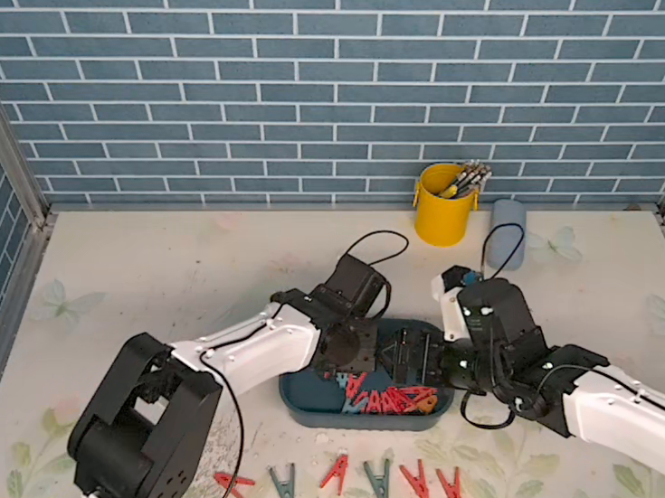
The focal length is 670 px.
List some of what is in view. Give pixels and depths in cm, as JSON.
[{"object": "pens in yellow cup", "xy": [469, 182], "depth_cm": 105.4}, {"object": "yellow pen cup", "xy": [442, 218], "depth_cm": 114.8}]
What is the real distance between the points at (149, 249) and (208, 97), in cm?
29.3
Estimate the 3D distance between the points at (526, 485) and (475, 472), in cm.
6.9
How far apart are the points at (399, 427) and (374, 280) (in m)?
0.26
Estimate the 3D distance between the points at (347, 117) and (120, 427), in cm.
71.7
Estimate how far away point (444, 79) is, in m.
1.06
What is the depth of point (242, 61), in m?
1.03
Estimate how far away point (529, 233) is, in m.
1.19
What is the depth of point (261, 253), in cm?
117.0
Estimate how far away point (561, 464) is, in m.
0.93
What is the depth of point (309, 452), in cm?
93.3
